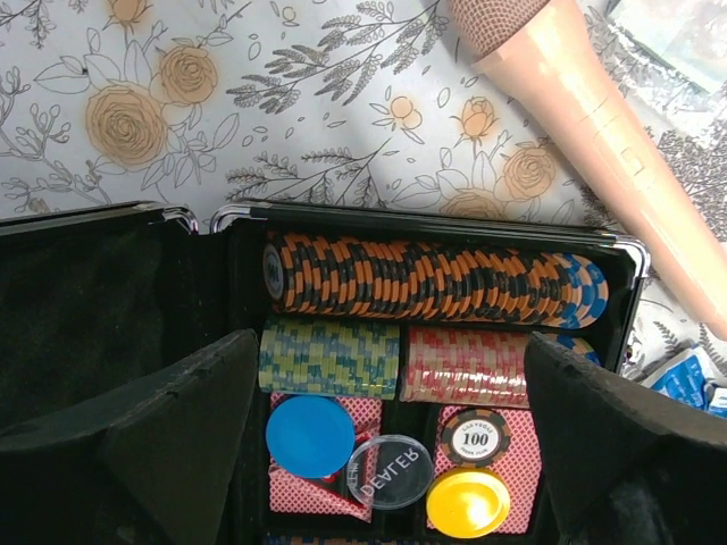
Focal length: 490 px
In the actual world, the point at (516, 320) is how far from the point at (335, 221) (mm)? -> Around 103 mm.
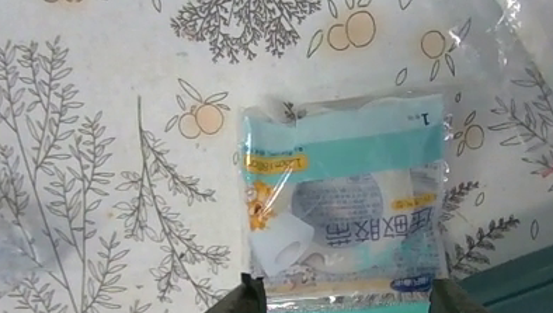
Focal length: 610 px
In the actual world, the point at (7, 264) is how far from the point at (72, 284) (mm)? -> Around 24 mm.
